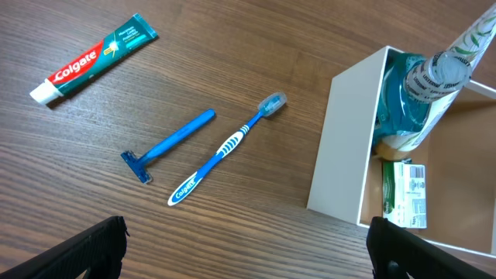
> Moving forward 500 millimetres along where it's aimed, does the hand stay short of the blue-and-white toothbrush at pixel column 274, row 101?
No
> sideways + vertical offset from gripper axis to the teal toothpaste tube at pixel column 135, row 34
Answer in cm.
Left 13 centimetres, then up 6 centimetres
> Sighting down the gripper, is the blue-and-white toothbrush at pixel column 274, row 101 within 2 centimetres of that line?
No
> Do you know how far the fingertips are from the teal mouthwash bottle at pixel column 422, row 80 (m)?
0.20 metres
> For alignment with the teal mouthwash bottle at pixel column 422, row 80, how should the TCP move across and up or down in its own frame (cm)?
Right 14 centimetres, then up 3 centimetres
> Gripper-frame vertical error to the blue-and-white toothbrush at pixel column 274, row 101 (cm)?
Down 2 centimetres
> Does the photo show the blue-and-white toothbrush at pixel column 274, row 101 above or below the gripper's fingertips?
Above
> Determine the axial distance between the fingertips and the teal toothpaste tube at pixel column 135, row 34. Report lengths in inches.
9 inches
